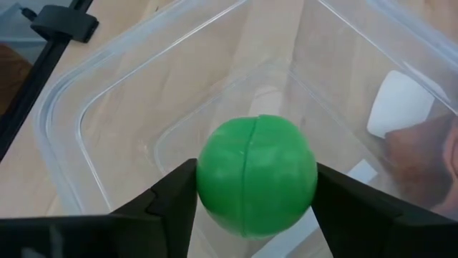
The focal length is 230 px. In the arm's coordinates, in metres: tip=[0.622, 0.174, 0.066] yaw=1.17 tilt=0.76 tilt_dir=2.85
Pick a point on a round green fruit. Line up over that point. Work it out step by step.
Round green fruit: at (255, 175)
Where the gripper would land: (249, 170)
Offset right in the image ≈ 0.002 m
Offset up in the image ≈ -0.009 m
Image right, in the arm's axes = (cos(yaw), sin(yaw)) = (cos(1.17), sin(1.17)) = (0.390, 0.921)
Image up, in the arm's axes = (-sin(yaw), cos(yaw)) = (-0.921, 0.390)
Move = offset right × image right + offset up × image up = 0.002 × (0.390, 0.921) + (-0.009) × (-0.921, 0.390) = (0.009, -0.002) m
New position = tip + move = (0.622, 0.174) + (0.009, -0.002) = (0.631, 0.172) m
Distance to move = √(0.009² + (-0.002)²) = 0.009 m
Lined up before the move (within 0.02 m)? 0.009 < 0.02, so yes
